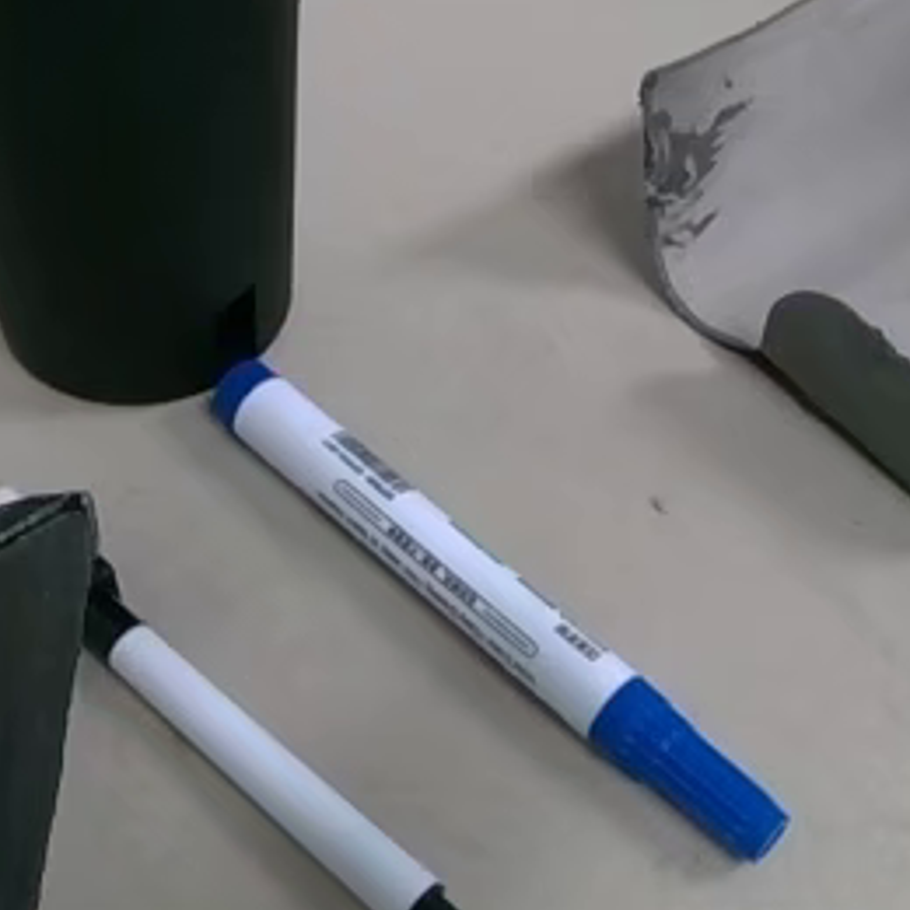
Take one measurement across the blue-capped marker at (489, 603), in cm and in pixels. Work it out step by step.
Physical size ~ 12.1 cm
Endpoints: (222, 379), (774, 842)
Size in the image = sqrt((774 - 222)**2 + (842 - 379)**2) = 720 px
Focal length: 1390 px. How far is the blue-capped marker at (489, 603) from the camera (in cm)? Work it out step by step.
Depth = focal length * physical size / size in the image = 1390 * 12.1 / 720 = 23.4 cm
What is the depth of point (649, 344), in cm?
27.5
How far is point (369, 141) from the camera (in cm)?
31.1
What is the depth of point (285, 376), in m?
0.263
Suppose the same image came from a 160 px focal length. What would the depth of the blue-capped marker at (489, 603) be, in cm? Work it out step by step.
Depth = focal length * physical size / size in the image = 160 * 12.1 / 720 = 2.7 cm
